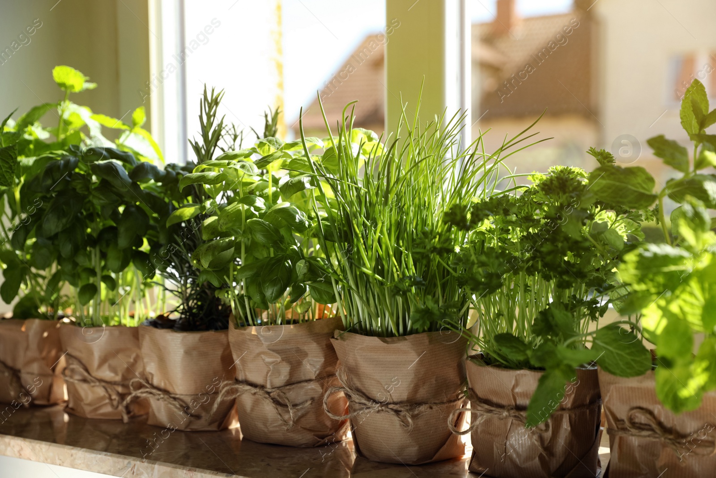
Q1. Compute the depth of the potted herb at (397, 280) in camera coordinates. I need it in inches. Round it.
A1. The distance between the lens and the potted herb at (397, 280) is 30 in.

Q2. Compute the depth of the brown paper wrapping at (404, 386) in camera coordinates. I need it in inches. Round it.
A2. The distance between the lens and the brown paper wrapping at (404, 386) is 30 in.

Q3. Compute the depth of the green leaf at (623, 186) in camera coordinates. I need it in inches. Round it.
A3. The distance between the lens and the green leaf at (623, 186) is 25 in.

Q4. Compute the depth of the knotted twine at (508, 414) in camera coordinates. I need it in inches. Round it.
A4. The distance between the lens and the knotted twine at (508, 414) is 29 in.

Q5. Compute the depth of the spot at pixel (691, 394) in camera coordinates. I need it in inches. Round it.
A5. The distance between the lens and the spot at pixel (691, 394) is 23 in.

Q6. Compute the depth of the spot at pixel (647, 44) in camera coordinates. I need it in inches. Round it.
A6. The distance between the lens and the spot at pixel (647, 44) is 38 in.

